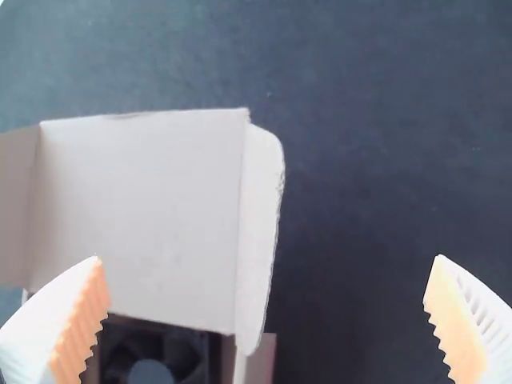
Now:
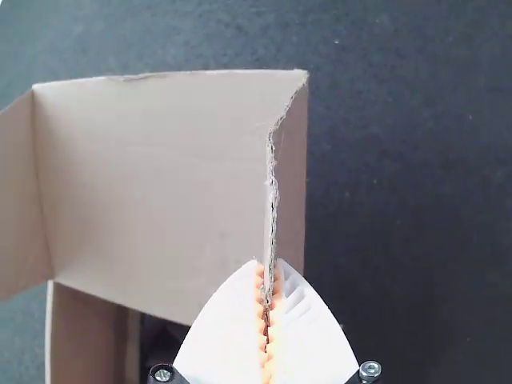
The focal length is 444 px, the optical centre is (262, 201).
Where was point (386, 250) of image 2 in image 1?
[310, 261]
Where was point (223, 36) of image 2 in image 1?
[174, 91]
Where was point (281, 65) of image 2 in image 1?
hidden
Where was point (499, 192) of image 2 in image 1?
[408, 208]
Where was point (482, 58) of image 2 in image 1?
[393, 99]
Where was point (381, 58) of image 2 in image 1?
[305, 106]
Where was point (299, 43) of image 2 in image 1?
[237, 96]
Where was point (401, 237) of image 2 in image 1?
[322, 250]
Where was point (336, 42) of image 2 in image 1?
[268, 94]
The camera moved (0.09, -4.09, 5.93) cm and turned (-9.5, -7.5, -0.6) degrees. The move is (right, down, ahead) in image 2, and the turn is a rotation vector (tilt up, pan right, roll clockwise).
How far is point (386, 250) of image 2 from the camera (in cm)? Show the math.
Same point in image 1: (310, 261)
Lens distortion: too large to triangulate
Depth by eye ≈ 27.6 cm
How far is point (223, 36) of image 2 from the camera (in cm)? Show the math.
Same point in image 1: (174, 91)
Lens distortion: too large to triangulate
Depth by eye ≈ 34.5 cm
